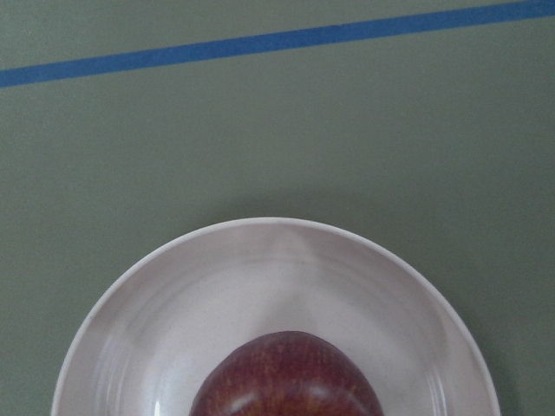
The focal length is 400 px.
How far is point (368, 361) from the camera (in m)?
0.200
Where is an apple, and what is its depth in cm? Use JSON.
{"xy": [286, 381], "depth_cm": 14.1}
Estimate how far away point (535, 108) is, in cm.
20.8
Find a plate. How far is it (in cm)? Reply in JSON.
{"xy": [173, 312], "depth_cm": 20.5}
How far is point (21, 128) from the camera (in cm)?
22.5
